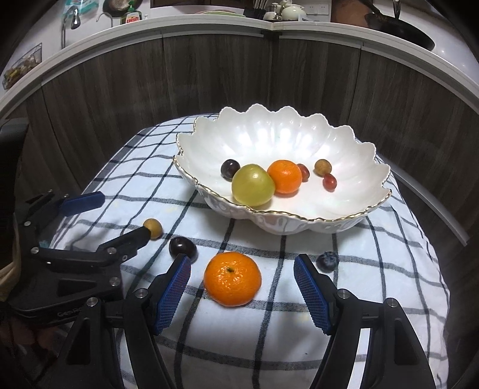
Question: What gripper opening do I need for the green fruit at pixel (x=253, y=188)?
A: 0.082 m
B: 0.300 m
C: 0.157 m
D: 0.043 m
Answer: D

Question: Need the farther of the blueberry at pixel (x=328, y=261) and the white scalloped bowl at pixel (x=258, y=135) from the camera.
A: the white scalloped bowl
B: the blueberry
Answer: A

Question: Depth estimate for the mandarin at pixel (x=232, y=279), please.
A: 0.127 m
B: 0.072 m
Answer: A

Question: How far is the white scalloped bowl at pixel (x=258, y=135) away from the blueberry at pixel (x=328, y=261)?
A: 0.248 m
B: 0.748 m
C: 0.431 m
D: 1.299 m
Answer: A

